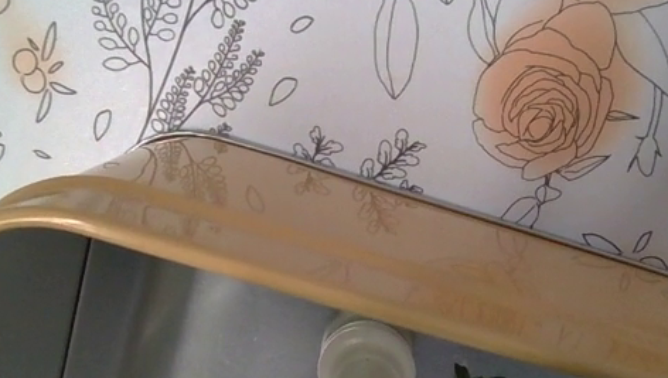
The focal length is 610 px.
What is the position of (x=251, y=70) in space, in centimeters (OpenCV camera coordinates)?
(-1.6, -2.3, 11.8)

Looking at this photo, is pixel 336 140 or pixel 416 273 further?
pixel 336 140

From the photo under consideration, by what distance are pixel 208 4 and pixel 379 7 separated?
3.2cm

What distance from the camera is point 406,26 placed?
0.114 m

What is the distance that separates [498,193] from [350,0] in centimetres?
4.7

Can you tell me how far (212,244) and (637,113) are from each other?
88mm

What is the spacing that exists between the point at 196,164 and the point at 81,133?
0.122 ft

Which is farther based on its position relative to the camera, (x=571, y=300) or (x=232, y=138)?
(x=232, y=138)

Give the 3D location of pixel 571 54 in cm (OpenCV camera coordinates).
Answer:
(4.5, -2.5, 11.3)

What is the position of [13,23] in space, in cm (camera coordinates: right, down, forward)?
(-6.2, -3.2, 12.0)

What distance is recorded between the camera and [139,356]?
0.421 ft

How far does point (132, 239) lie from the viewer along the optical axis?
66 millimetres

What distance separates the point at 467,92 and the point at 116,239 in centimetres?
7.4

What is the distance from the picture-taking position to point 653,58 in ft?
0.369

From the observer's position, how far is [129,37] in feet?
0.390

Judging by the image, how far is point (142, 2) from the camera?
4.62 inches

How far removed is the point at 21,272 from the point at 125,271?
3.0 cm

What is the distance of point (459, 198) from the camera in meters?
0.121

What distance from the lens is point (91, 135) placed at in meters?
0.123

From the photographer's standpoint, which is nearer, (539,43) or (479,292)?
(479,292)

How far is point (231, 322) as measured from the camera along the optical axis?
126 mm
